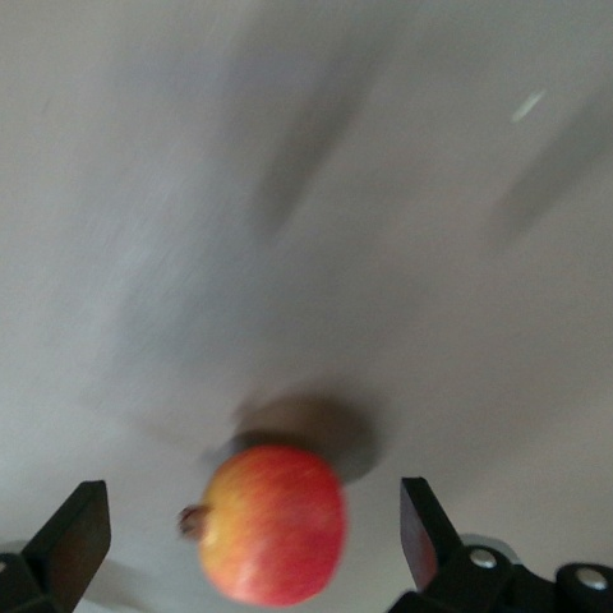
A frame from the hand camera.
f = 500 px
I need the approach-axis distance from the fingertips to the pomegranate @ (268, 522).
2.2 inches
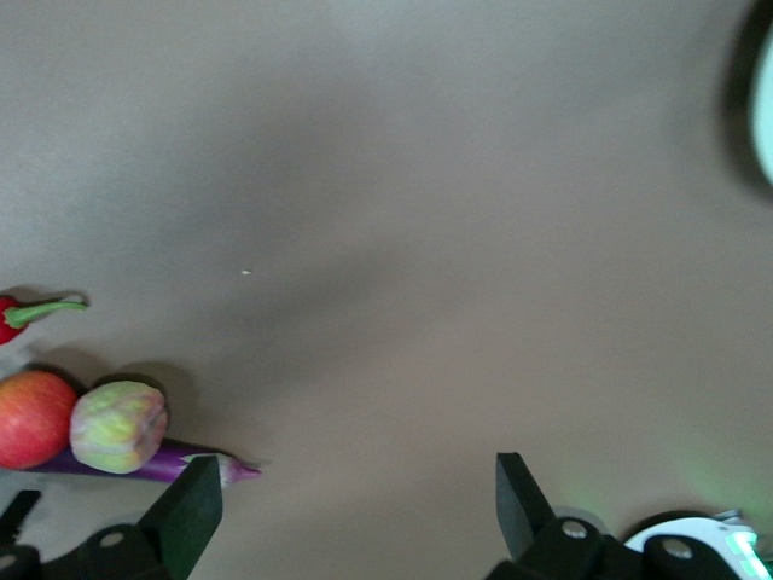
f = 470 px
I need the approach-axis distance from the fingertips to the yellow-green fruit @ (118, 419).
8.2 inches
